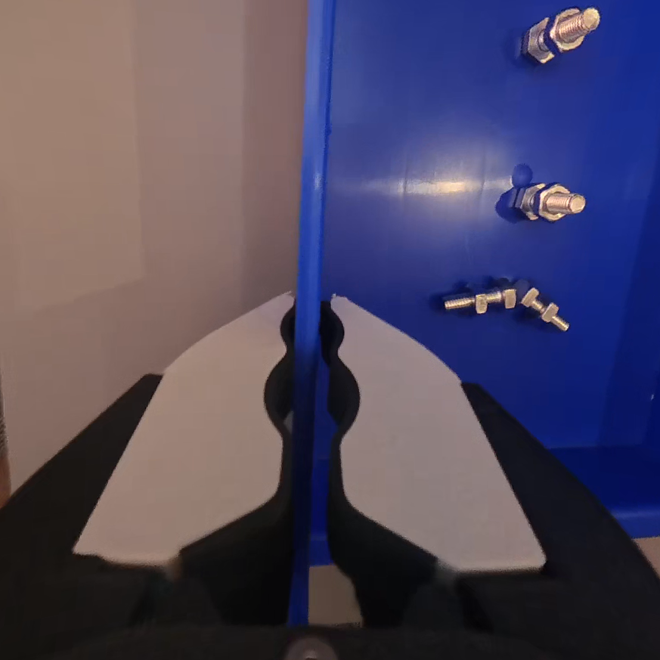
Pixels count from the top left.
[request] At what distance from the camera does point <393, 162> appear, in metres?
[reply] About 0.194 m
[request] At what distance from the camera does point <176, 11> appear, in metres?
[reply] About 0.171 m
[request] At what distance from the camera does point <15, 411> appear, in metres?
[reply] About 0.194 m
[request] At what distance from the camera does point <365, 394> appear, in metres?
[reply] About 0.092 m
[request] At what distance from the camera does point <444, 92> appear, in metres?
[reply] About 0.191 m
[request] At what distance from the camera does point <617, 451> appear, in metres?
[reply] About 0.244 m
